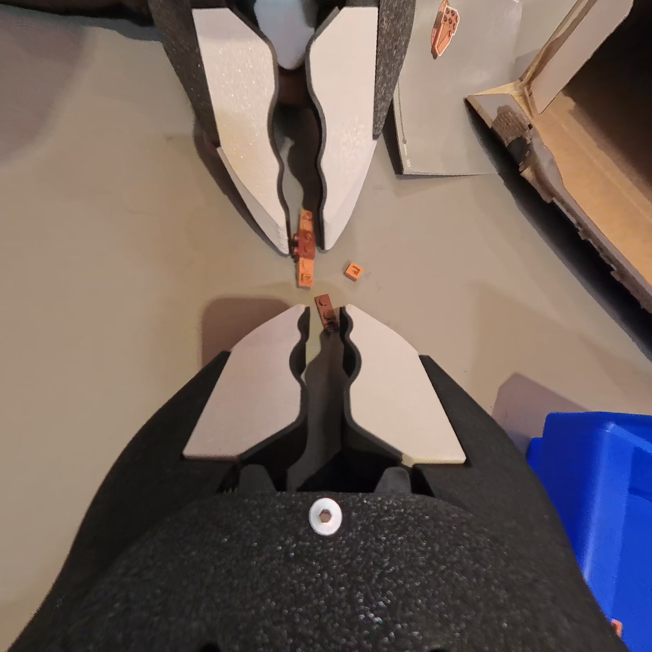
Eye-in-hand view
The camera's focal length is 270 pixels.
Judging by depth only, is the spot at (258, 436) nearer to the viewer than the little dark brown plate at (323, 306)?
Yes
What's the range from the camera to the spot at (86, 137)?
Roughly 15.8cm
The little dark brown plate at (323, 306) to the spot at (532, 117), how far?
Roughly 22.8cm
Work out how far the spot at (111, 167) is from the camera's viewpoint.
Roughly 15.6cm
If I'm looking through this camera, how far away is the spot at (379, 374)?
Roughly 8.7cm
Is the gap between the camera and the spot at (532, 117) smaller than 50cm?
Yes
